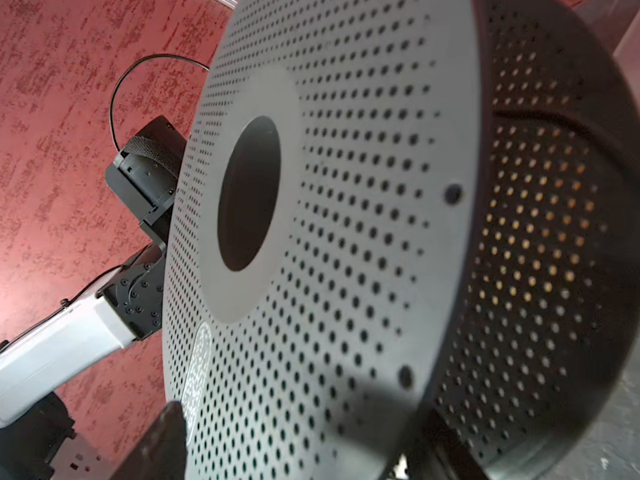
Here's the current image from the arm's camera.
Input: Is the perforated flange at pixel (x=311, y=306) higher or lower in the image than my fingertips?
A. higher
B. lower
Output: A
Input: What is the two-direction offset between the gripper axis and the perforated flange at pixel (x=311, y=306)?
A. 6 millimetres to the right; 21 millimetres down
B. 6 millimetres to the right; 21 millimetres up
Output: B
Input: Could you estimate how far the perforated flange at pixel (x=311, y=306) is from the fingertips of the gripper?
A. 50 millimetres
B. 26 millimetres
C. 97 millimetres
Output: B
